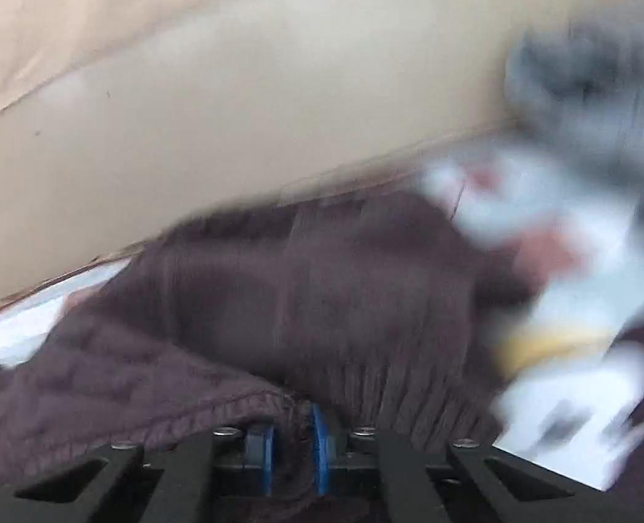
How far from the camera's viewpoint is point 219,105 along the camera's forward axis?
432mm

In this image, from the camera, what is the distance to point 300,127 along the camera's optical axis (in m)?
0.45

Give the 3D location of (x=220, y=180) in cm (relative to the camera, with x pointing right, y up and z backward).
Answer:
(-10.3, 8.4, -46.8)

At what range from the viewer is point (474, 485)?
71 millimetres

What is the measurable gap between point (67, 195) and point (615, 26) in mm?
630

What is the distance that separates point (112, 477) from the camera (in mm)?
69

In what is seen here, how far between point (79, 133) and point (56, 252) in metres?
0.15

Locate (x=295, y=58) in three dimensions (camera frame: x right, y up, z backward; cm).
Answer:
(-2.2, 19.5, -41.7)

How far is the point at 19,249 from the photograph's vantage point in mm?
473

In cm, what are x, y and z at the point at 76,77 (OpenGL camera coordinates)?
(-24.0, 19.1, -39.5)

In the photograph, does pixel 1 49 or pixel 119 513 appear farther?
pixel 1 49

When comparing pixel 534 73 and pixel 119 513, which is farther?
pixel 534 73

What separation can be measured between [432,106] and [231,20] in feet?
0.70

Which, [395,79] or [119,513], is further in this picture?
[395,79]

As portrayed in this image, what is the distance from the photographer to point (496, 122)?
1.522 ft

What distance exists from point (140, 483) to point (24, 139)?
47.5 centimetres

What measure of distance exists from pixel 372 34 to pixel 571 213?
246 millimetres

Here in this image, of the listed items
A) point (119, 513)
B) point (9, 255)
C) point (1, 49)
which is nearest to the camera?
point (119, 513)

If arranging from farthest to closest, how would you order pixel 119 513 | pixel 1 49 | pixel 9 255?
pixel 9 255 → pixel 1 49 → pixel 119 513

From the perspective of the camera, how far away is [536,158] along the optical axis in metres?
0.40

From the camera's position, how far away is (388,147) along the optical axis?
18.49 inches

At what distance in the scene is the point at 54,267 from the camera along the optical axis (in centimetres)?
48.8

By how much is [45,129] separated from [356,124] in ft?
1.06
